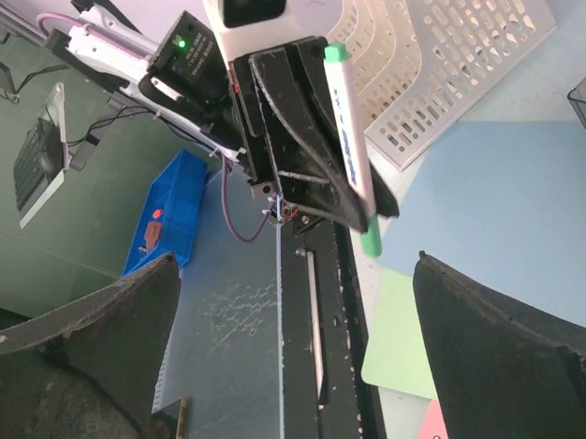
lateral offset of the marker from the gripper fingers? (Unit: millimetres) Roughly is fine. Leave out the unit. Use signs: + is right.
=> +27
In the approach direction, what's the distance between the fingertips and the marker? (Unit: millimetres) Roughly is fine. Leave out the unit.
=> 75
